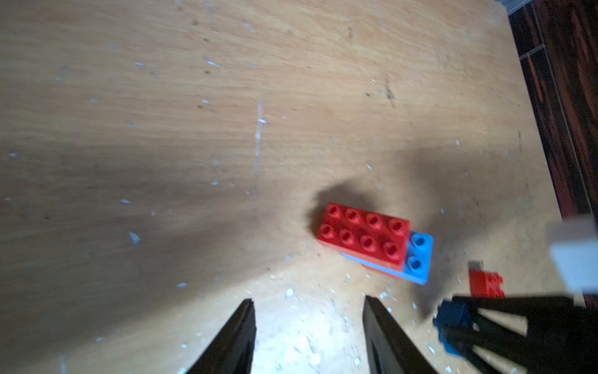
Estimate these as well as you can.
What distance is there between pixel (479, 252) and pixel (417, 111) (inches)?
8.0 in
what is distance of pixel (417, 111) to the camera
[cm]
27.6 cm
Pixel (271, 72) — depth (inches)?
7.3 in
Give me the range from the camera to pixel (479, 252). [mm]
295 mm
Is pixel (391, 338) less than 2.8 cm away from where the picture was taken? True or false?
False
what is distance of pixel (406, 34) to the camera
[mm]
292 mm
